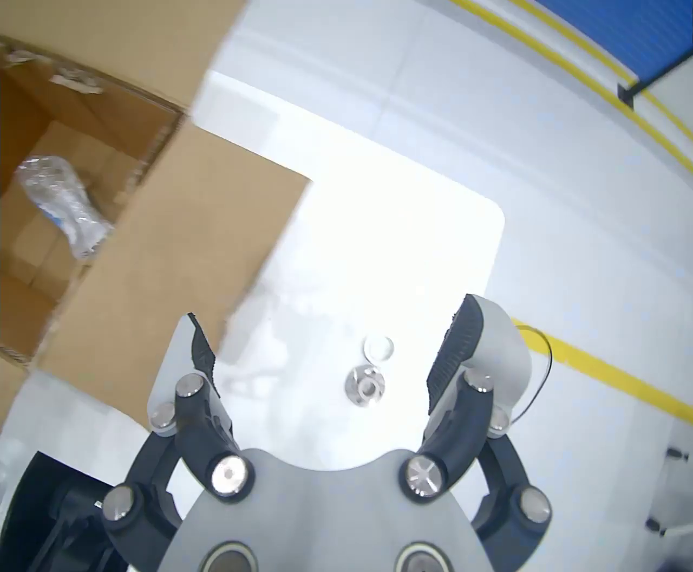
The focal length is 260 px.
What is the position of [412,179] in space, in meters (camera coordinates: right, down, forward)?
(0.111, -0.176, 0.416)

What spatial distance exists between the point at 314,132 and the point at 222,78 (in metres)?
0.17

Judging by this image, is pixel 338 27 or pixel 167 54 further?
pixel 338 27

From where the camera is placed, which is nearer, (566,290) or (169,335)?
(169,335)

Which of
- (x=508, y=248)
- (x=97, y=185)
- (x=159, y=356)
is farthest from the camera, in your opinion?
(x=508, y=248)

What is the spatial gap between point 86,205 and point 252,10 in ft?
4.84

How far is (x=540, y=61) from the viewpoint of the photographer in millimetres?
1337

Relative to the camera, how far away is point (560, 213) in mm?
1259

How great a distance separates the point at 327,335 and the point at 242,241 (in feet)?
0.67

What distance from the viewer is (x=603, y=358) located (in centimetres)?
120.1

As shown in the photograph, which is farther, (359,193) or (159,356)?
(359,193)

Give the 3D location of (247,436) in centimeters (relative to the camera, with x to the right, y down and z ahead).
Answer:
(-12.5, 19.1, 33.9)

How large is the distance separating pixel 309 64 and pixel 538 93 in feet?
4.05

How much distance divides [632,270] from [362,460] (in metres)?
1.82

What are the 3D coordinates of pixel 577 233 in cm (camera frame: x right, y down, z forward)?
(117.9, -28.4, 126.4)

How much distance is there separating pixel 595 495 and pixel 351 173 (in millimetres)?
1700

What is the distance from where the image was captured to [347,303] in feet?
1.23

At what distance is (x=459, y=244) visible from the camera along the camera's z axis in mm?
417

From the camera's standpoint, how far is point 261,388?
348 mm

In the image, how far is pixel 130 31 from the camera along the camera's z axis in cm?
19.7

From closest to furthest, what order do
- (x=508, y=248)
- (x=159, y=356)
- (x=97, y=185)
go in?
(x=159, y=356), (x=97, y=185), (x=508, y=248)

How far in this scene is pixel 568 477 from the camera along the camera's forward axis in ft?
3.44

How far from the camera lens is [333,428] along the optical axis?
356 millimetres
